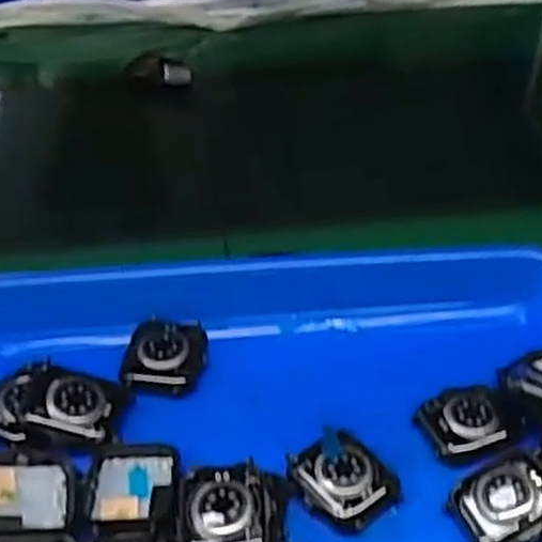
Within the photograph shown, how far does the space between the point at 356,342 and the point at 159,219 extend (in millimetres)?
890

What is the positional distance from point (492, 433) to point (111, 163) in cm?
92.4

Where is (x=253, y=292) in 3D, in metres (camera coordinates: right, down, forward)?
(-0.009, 0.011, 0.445)

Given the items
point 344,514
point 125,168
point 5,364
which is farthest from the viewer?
point 125,168

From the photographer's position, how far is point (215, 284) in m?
0.441

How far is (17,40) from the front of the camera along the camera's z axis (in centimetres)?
77.9

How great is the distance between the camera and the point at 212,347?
0.428 meters

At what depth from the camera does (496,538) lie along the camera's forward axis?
1.090ft

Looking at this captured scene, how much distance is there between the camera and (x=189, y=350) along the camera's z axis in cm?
41.8

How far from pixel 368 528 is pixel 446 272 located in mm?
159

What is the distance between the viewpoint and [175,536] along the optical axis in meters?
0.336

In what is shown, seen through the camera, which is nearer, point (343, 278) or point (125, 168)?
point (343, 278)

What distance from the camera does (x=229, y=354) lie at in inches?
16.75

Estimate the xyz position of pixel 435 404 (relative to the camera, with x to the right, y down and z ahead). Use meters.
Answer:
(0.076, 0.061, 0.383)

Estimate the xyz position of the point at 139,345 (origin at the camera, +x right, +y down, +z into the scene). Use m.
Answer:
(-0.063, 0.036, 0.414)

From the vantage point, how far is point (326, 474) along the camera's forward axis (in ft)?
1.171

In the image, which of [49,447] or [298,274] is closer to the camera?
[49,447]

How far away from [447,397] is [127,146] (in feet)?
2.921

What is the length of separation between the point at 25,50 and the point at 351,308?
1.572 ft

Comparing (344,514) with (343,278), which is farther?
(343,278)

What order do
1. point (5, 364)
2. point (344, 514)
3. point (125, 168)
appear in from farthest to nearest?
point (125, 168) > point (5, 364) > point (344, 514)

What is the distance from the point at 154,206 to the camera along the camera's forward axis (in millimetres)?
1268

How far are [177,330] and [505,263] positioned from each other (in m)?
0.176
